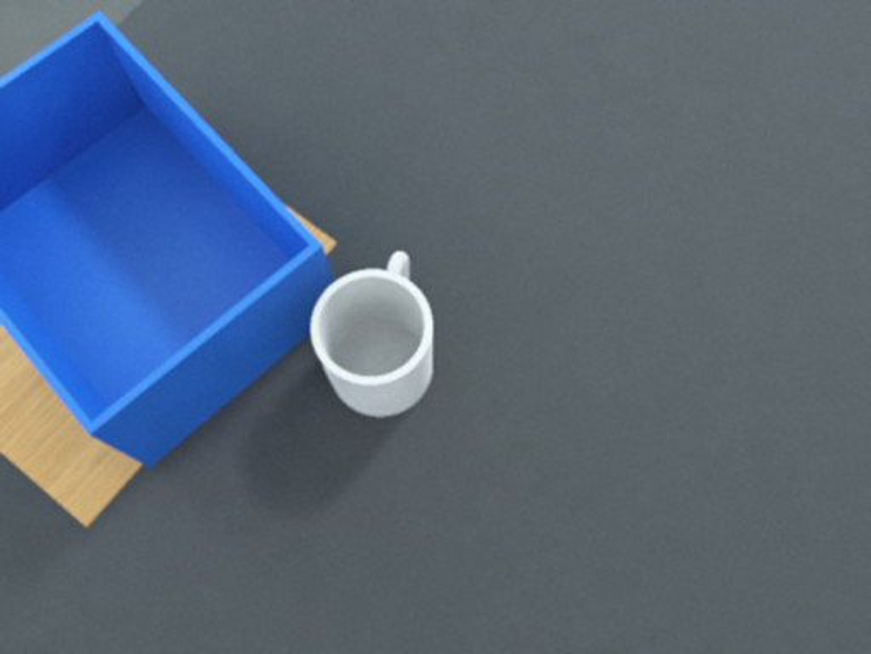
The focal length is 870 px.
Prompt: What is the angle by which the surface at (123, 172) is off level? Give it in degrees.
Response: 0°

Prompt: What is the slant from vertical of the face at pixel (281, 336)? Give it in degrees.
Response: 0°

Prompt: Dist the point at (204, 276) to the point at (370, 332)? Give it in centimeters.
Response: 14.5 cm

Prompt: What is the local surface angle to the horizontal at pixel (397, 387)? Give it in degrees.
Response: 90°

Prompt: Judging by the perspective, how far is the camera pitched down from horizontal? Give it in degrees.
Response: 71°

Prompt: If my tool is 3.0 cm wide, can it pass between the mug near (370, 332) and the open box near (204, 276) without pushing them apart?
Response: nope

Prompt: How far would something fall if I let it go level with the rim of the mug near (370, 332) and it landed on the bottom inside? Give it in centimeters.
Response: 9.2 cm

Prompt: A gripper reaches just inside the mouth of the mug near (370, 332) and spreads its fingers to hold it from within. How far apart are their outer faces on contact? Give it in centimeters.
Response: 7.4 cm

